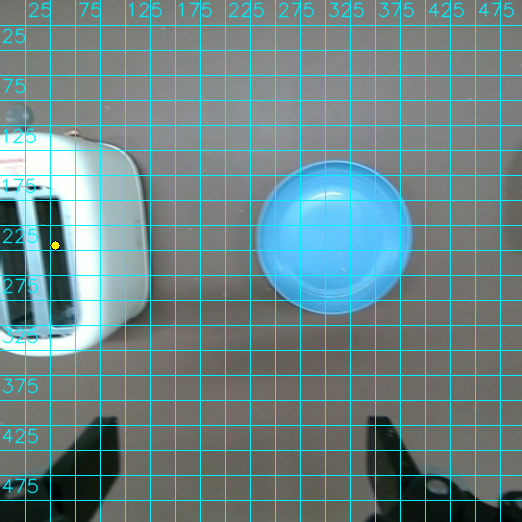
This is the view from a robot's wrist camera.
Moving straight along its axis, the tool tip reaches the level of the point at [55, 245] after 26.5cm.
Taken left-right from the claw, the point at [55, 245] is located 20.7cm left.
